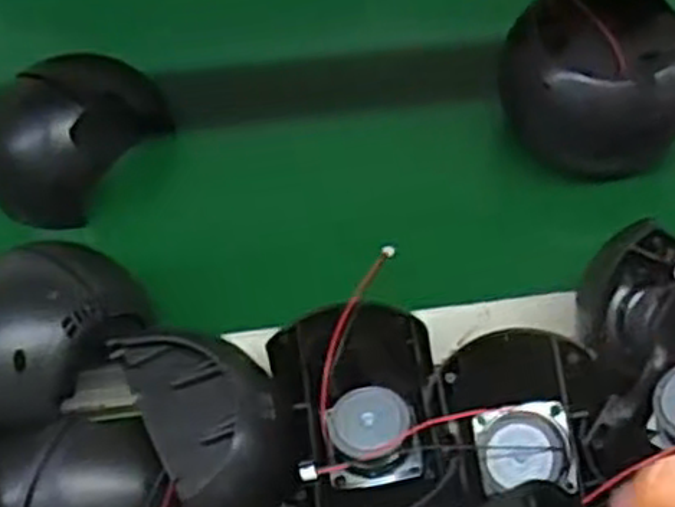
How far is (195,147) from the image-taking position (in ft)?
2.342

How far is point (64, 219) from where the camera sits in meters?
0.656

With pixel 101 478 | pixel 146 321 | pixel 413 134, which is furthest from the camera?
pixel 413 134

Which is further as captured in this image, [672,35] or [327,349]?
[672,35]

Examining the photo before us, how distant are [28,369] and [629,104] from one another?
0.381 m

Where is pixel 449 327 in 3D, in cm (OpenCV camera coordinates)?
(7.1, 4.7, 60.4)

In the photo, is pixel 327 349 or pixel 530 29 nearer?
pixel 327 349

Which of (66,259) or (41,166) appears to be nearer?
(66,259)

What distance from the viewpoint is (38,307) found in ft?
1.720

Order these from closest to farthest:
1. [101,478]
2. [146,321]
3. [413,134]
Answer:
1. [101,478]
2. [146,321]
3. [413,134]

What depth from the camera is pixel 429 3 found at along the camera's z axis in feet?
3.205

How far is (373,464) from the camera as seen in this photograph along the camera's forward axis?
0.518 metres

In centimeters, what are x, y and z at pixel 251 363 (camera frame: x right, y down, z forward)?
(-4.6, 6.0, 53.2)

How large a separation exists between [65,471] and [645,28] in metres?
0.443

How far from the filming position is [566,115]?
60.6cm

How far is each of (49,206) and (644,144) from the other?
387 millimetres

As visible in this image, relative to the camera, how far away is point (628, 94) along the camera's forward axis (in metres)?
0.590

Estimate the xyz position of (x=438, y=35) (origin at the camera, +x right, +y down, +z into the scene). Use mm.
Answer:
(103, -220, 981)

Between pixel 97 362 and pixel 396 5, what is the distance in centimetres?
57.8

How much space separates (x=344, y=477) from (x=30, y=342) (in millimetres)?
178

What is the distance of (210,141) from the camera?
0.717m

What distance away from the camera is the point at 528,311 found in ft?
1.932

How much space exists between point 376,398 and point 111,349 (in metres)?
0.143
